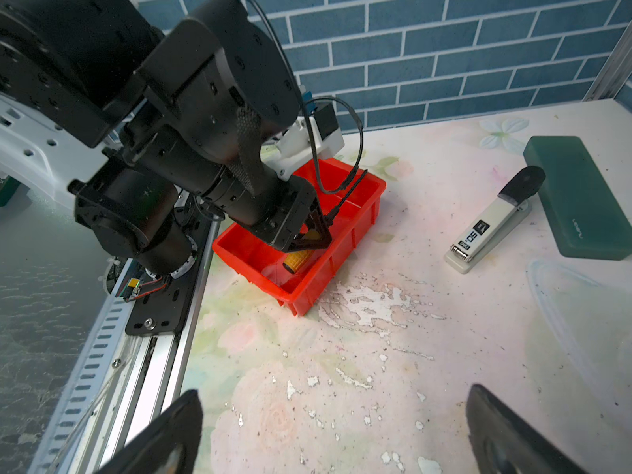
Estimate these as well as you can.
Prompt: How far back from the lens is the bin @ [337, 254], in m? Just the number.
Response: 0.332

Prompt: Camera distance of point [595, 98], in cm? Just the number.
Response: 51.0

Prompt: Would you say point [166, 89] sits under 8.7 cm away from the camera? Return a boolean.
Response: false

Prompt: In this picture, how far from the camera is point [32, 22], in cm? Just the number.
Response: 12.8

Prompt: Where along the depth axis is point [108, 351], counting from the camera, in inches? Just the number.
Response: 13.3

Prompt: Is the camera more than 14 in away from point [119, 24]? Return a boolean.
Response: false

